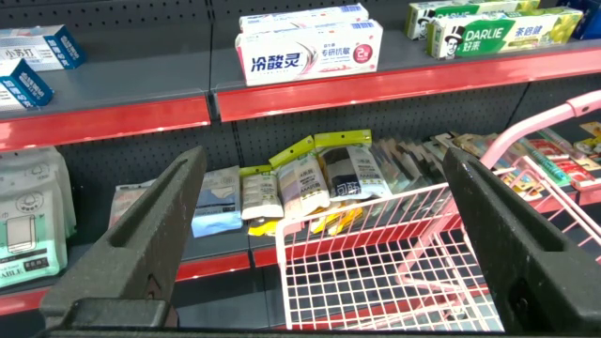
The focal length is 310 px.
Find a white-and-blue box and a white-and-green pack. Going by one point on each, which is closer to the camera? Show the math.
White-and-blue box: pixel (25, 93), depth ≈ 38.1 cm
White-and-green pack: pixel (466, 36), depth ≈ 46.1 cm
Depths: 38.1 < 46.1
Answer: white-and-blue box
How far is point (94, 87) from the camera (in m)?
0.433
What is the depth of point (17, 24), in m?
0.576
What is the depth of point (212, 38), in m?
0.566
